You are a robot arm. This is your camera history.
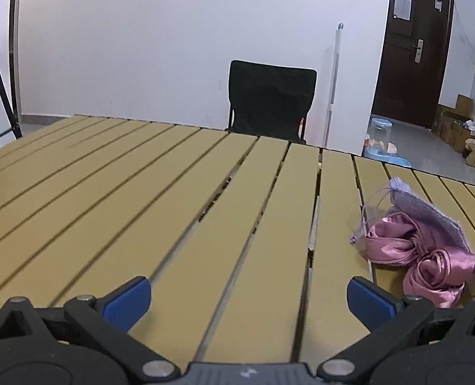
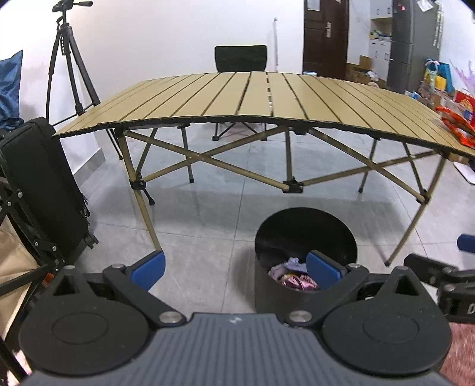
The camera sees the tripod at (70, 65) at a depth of 614 millimetres.
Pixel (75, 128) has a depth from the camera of 410 millimetres.
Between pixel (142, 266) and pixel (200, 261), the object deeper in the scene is pixel (200, 261).
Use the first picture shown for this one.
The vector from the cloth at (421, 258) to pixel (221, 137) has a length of 427 millimetres.
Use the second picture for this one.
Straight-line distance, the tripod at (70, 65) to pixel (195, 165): 846 millimetres.
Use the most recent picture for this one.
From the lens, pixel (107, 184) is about 1095 millimetres away.
